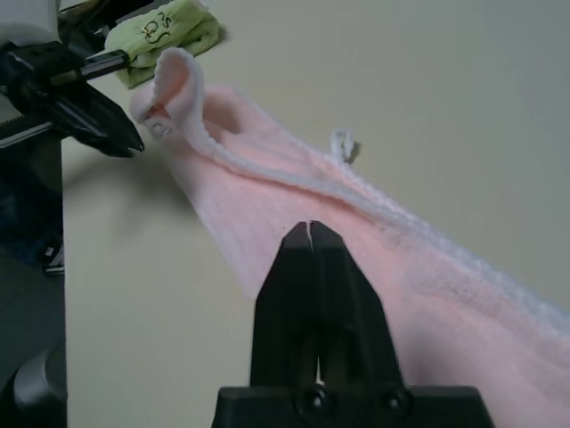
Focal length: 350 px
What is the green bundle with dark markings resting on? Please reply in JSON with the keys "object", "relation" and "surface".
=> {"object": "green bundle", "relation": "on", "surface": "table"}
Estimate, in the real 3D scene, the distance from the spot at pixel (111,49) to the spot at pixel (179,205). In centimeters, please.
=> approximately 25.7 centimeters
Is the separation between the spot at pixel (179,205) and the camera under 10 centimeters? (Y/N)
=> N
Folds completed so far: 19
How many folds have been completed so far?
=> 19 folds have been completed so far.
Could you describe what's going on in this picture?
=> A pink cloth with a pale edge is spread across a plain, light-coloured table, with one end bunched up. A black gripper points at it from the bottom of the view, and another dark gripper reaches in from the left. A green bundle with dark markings sits near the top left.
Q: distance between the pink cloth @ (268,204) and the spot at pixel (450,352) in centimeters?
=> approximately 15.3 centimeters
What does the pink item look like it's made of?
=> It looks like soft, fluffy towel fabric.
